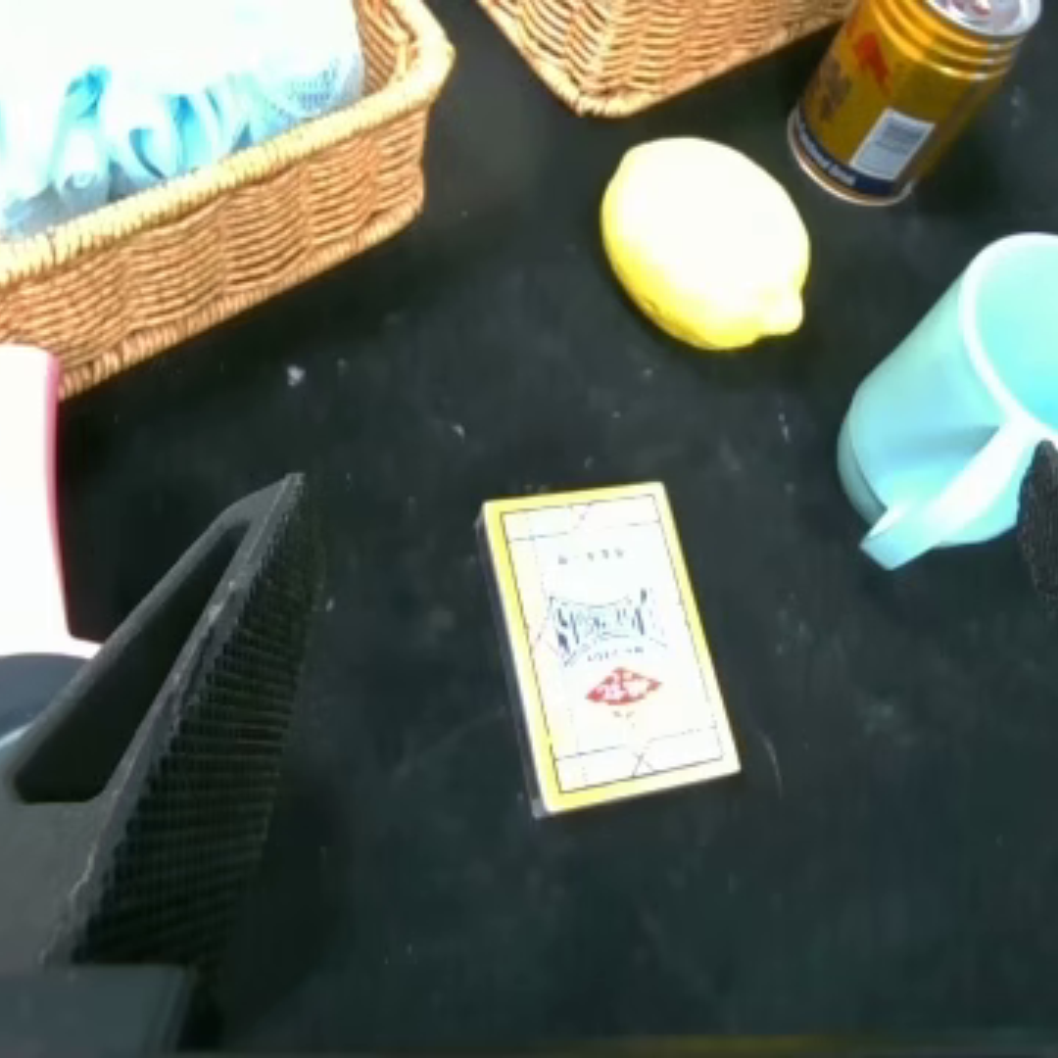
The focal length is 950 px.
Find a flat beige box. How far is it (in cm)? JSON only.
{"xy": [609, 639], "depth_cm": 29.2}
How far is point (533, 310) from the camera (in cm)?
35.6
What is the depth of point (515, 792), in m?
0.283
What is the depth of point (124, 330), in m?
0.287
